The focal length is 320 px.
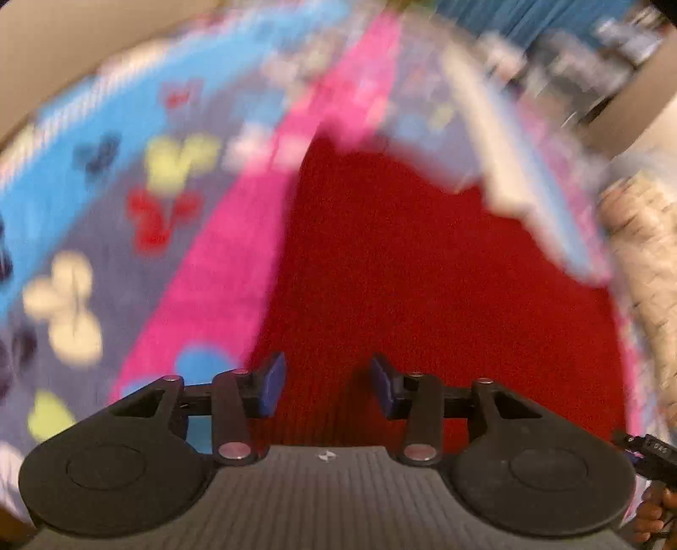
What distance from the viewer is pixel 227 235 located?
21.6 cm

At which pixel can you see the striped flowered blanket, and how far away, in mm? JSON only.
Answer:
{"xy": [203, 262], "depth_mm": 200}

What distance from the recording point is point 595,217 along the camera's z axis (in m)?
0.721

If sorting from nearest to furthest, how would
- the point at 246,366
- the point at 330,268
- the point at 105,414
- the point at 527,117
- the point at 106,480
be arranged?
the point at 106,480 < the point at 105,414 < the point at 246,366 < the point at 330,268 < the point at 527,117

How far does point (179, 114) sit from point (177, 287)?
0.196m

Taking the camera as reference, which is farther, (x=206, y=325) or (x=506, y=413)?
(x=206, y=325)

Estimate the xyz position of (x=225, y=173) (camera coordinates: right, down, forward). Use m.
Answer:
(-0.087, -0.092, 0.243)

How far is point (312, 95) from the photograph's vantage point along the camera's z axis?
14.24 inches

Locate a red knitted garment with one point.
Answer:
(414, 279)

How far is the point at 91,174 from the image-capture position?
193 mm

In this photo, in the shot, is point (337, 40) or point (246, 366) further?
point (337, 40)

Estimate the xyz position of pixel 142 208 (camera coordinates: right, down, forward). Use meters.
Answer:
(-0.138, -0.055, 0.199)

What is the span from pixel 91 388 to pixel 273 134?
0.273m

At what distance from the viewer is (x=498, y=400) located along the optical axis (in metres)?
0.082

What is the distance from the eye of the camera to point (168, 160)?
0.228 meters

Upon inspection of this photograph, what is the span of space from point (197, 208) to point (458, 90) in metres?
0.752

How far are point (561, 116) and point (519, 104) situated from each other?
3.356ft

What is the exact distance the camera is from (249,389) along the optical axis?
9.7 centimetres

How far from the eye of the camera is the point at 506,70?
4.562 ft
